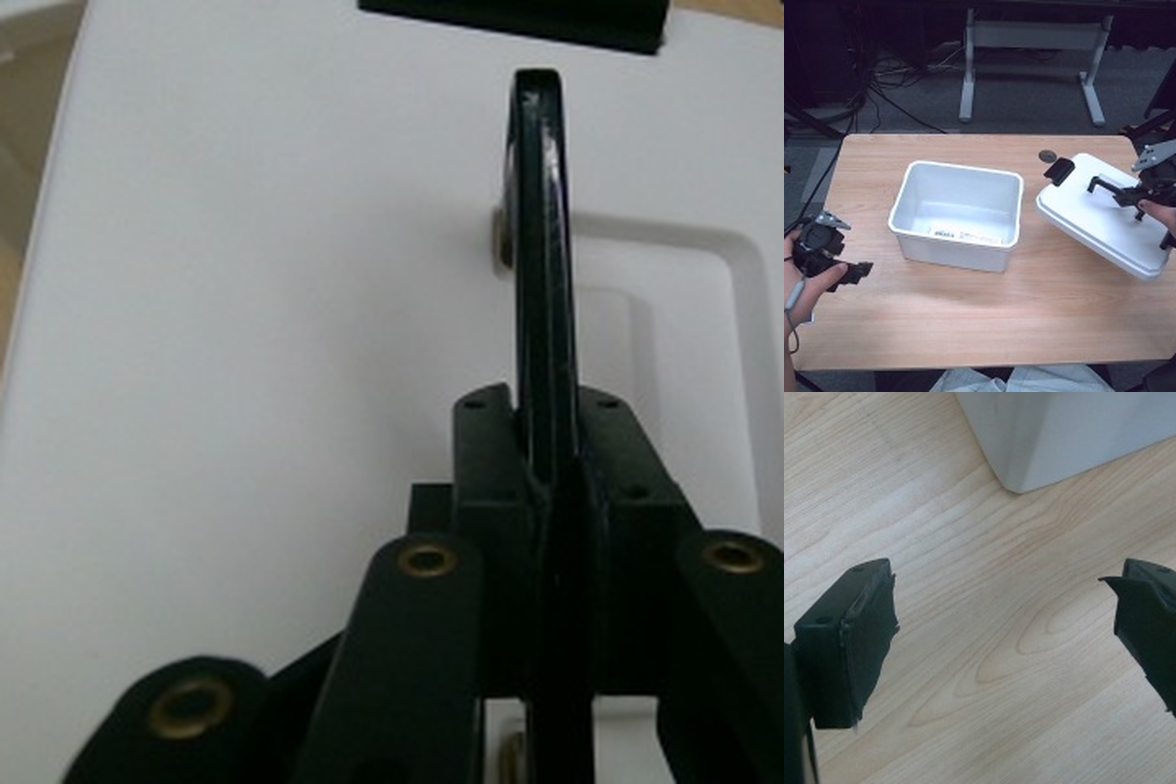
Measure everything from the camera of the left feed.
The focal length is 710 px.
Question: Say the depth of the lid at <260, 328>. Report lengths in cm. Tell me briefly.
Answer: Relative to the camera, the lid at <260, 328> sits at a depth of 12.7cm.

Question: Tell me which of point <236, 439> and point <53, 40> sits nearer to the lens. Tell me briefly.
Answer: Between point <236, 439> and point <53, 40>, the one closer to the camera is point <236, 439>.

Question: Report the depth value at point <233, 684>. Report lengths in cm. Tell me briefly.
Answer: The camera sees point <233, 684> at a depth of 5.9cm.

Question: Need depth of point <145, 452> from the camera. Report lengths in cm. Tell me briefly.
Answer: Point <145, 452> has a depth from the camera of 11.2cm.

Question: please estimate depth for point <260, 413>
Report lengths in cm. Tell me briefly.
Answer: In camera coordinates, point <260, 413> has a depth of 12.0cm.

